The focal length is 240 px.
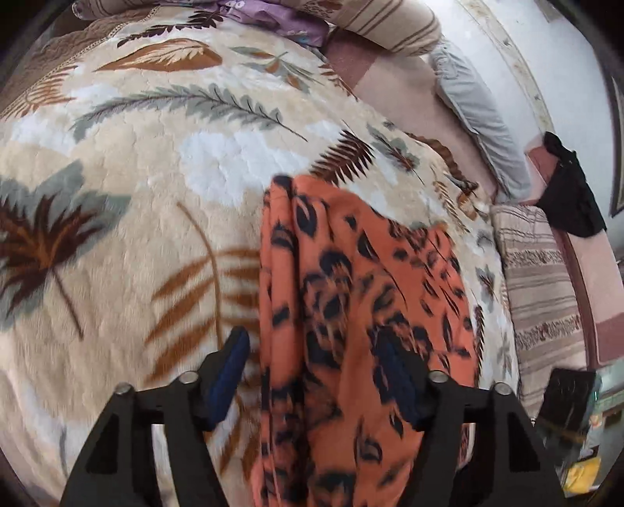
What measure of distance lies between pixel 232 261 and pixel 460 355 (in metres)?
0.217

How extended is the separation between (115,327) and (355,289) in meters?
0.137

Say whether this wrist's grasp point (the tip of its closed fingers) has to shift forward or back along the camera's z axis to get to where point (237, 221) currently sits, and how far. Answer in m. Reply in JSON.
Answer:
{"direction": "forward", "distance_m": 0.031}

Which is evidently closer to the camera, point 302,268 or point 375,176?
point 302,268

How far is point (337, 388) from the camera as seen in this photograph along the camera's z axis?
0.102 metres

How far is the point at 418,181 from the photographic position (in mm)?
402

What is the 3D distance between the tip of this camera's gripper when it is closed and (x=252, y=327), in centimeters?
3.6

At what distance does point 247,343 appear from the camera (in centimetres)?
10.3

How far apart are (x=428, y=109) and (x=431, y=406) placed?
63.8cm

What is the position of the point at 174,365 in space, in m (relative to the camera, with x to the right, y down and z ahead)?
(-0.072, 0.051, 0.103)

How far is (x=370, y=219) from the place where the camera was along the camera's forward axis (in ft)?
0.582

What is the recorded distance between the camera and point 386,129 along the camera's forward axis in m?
0.421

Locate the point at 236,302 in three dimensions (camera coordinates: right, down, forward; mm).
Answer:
(-45, 21, 138)

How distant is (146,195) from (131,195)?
1.1 centimetres

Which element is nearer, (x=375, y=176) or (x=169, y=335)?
(x=169, y=335)

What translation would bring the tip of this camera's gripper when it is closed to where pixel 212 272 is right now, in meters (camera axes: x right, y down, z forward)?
(-0.060, -0.032, 0.006)

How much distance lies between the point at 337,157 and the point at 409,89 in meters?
0.377

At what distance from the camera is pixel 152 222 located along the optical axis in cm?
12.3

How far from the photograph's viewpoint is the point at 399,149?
0.418 meters

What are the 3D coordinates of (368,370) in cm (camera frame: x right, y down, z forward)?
(3.0, 5.4, 11.6)

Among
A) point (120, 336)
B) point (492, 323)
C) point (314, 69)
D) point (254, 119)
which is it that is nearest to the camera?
point (120, 336)

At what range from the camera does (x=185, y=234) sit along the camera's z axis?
134 mm

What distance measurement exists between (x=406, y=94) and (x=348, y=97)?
0.569 ft

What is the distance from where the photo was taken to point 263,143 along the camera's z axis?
20.6 centimetres

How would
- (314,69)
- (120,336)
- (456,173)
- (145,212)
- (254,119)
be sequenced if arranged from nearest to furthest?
(120,336) → (145,212) → (254,119) → (314,69) → (456,173)

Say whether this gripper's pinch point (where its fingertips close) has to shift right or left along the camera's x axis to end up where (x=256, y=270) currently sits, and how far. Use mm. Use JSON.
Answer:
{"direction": "left", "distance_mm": 36}
